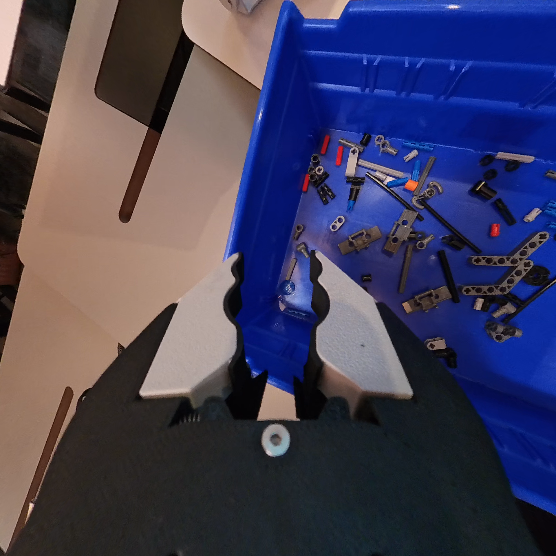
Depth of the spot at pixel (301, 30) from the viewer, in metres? around 0.132 metres
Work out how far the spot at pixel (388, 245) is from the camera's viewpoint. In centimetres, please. around 20.8 centimetres
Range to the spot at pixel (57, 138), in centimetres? around 31.4 centimetres
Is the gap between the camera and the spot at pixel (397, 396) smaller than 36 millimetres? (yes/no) no
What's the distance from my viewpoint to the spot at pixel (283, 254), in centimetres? around 23.5 centimetres
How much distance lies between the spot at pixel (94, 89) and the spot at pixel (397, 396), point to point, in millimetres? around 432 millimetres
